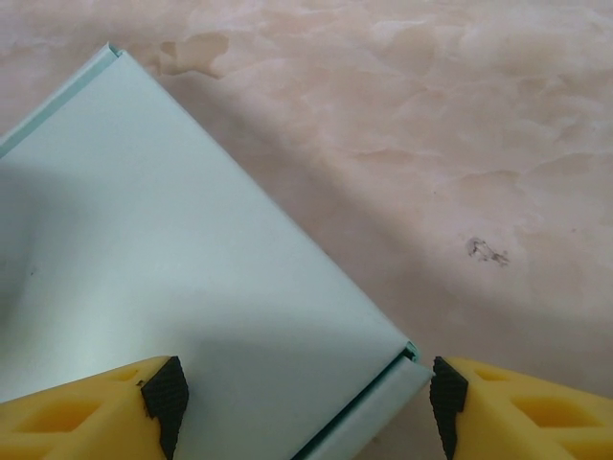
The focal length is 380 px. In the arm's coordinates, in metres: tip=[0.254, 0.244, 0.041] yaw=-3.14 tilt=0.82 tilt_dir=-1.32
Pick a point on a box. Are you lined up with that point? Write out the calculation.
Box: pixel (173, 249)
Going straight down, the gripper lands at: (309, 376)
Gap right in the image ≈ -0.038 m
Gap up in the image ≈ 0.034 m
Image right, in the arm's axes = (cos(yaw), sin(yaw)) = (cos(-3.14), sin(-3.14)) = (-1.000, -0.002)
Image up, in the arm's axes = (-sin(yaw), cos(yaw)) = (0.002, -1.000)
Move = gap right * image right + gap up * image up = -0.038 * (-1.000, -0.002) + 0.034 * (0.002, -1.000) = (0.038, -0.034) m
Target = tip + move = (0.254, 0.244) + (0.038, -0.034) = (0.292, 0.210) m
Distance to move = sqrt(0.038^2 + (-0.034)^2) = 0.051 m
Lined up (within 0.02 m)? 0.051 >= 0.02, so no
